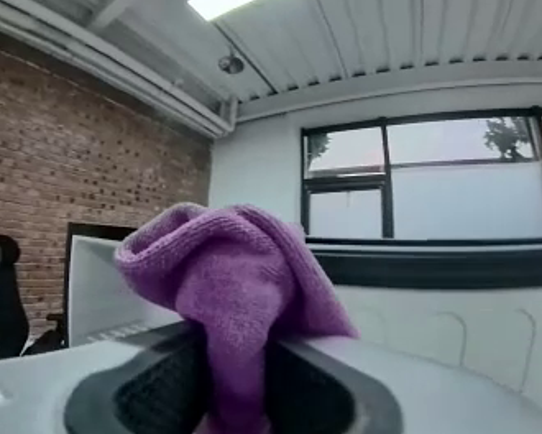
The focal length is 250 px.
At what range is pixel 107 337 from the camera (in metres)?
0.391

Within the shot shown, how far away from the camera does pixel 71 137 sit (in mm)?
1413

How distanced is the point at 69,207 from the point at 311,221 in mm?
2192

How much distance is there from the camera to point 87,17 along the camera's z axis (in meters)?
1.202

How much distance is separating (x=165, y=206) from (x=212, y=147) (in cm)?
104.1

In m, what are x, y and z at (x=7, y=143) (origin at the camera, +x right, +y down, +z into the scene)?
(-1.649, -0.453, 1.005)

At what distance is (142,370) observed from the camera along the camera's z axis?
5.7cm

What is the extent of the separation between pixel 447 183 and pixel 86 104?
125.43 inches

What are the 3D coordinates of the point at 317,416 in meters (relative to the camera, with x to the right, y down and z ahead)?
(0.017, 0.064, 0.069)

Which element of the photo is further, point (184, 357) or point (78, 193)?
point (78, 193)

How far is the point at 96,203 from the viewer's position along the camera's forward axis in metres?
1.636

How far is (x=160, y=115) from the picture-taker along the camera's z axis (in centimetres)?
216.9

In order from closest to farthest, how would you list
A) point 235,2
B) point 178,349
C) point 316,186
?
point 178,349 → point 235,2 → point 316,186

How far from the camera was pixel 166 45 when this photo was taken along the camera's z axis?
1671 millimetres

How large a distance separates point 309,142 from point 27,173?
2.541 meters

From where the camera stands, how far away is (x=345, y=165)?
2459 millimetres

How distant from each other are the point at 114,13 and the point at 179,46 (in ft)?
2.189

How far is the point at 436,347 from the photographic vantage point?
0.519 feet

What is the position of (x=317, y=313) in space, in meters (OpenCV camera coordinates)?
(0.018, 0.036, 0.091)

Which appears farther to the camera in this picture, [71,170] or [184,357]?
[71,170]

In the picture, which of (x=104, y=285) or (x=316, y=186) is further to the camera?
(x=316, y=186)

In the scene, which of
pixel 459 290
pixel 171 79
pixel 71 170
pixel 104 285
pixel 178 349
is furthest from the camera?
pixel 171 79

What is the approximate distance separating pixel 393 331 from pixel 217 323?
5.81 inches
